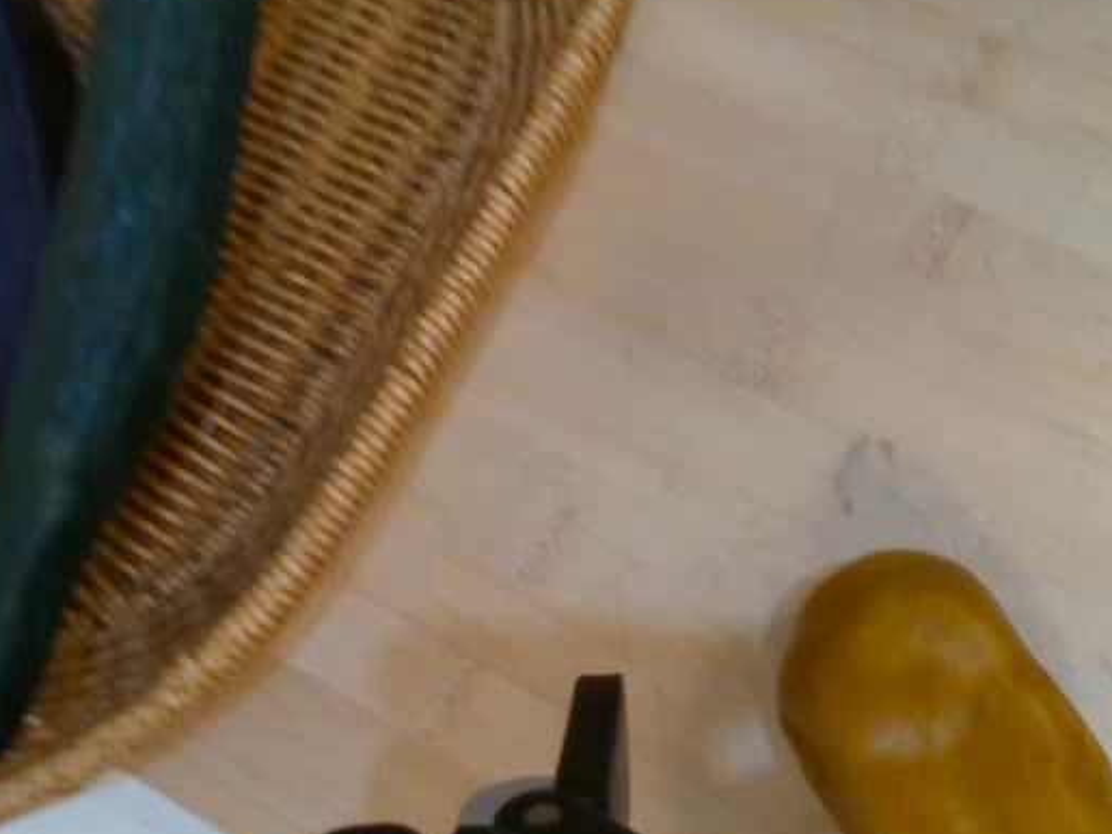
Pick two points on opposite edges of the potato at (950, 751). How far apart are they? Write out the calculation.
Actual size ~ 5.7 cm
Opposite edges: (842, 828), (1052, 681)
Size in pixels = sqrt((1052 - 842)**2 + (828 - 681)**2) = 256 px
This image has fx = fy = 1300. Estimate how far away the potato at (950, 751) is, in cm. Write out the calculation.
Distance = focal length * actual size / size in pixels = 1300 * 5.7 / 256 = 28.9 cm
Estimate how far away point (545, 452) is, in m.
0.356
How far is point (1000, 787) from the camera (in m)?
0.277
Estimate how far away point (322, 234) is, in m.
0.344
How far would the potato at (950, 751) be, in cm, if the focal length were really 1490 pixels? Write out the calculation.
Distance = focal length * actual size / size in pixels = 1490 * 5.7 / 256 = 33.2 cm
